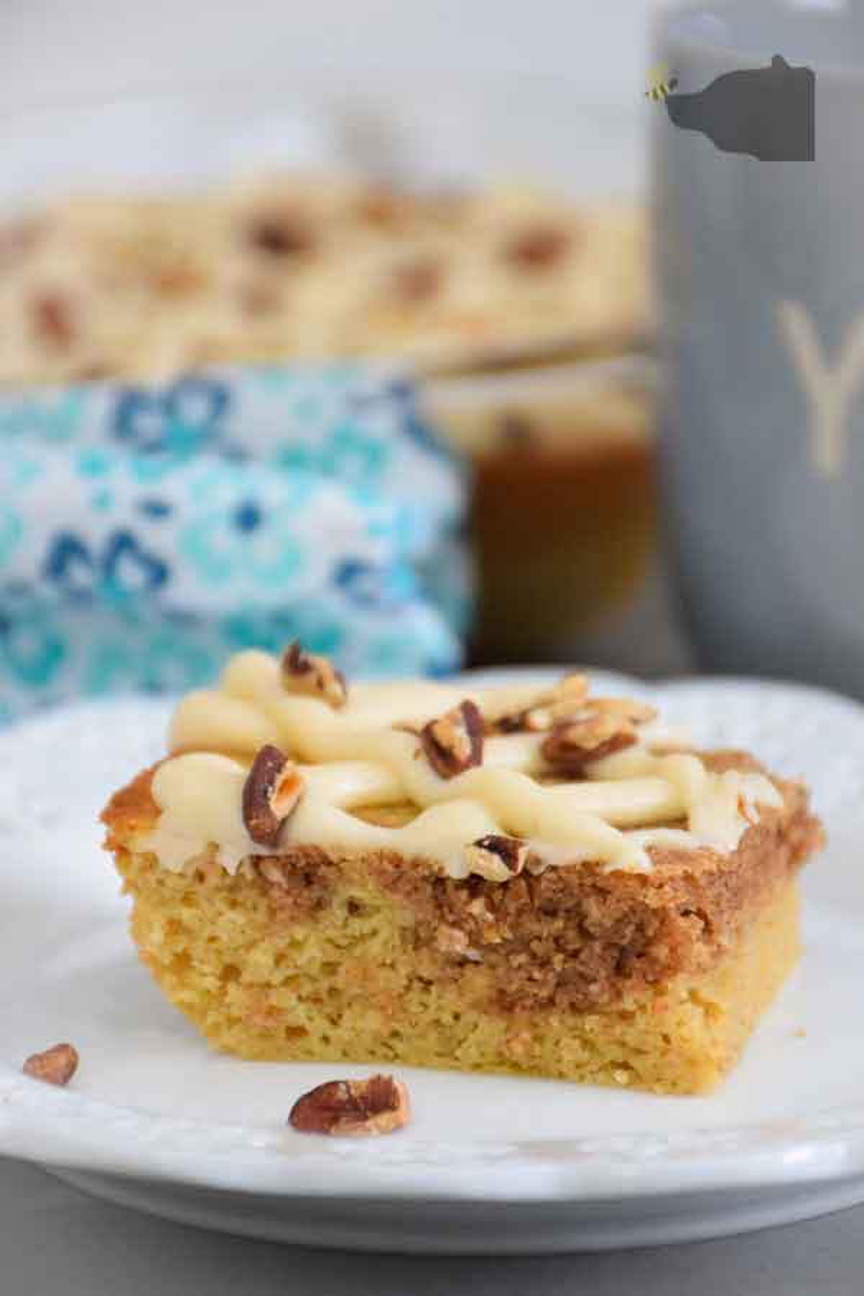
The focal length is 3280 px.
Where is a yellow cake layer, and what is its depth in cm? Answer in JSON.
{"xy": [418, 988], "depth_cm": 35.5}
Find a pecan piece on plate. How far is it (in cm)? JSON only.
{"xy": [352, 1108], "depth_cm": 32.9}
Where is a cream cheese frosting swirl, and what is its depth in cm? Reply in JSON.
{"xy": [405, 776], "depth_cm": 35.2}
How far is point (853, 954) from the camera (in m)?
0.375
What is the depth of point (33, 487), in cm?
45.1
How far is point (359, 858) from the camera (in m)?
0.349
